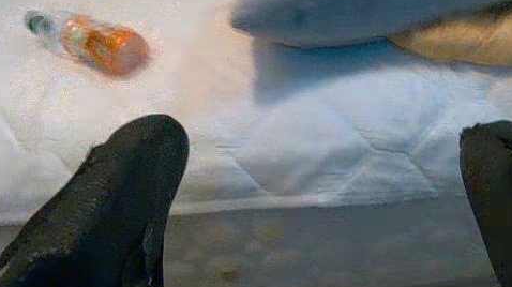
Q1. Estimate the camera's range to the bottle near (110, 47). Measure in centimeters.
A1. Roughly 50 centimeters.

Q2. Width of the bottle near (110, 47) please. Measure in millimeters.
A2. Roughly 51 millimeters.

